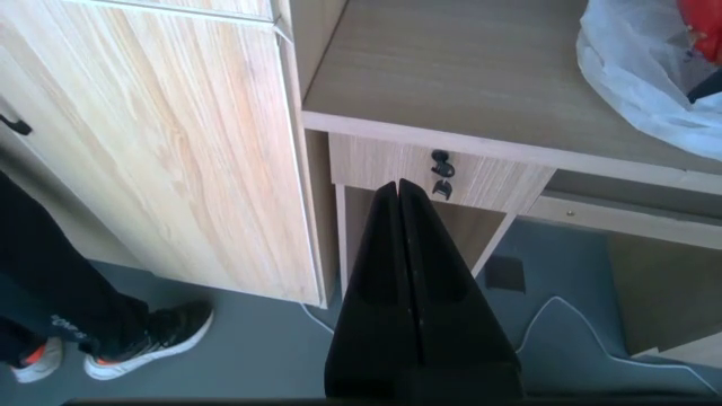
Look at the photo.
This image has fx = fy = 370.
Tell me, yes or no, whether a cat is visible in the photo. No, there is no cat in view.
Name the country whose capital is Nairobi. Kenya
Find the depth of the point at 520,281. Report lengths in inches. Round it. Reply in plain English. In this image, the depth of the point at 520,281 is roughly 41 inches.
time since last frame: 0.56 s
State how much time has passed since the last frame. It has been 0.56 s since the last frame.
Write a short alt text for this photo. Dark gripper facing wooden office furniture
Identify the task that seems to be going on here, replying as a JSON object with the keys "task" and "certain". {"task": "unclear, possibly reaching toward the furniture ahead", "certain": false}
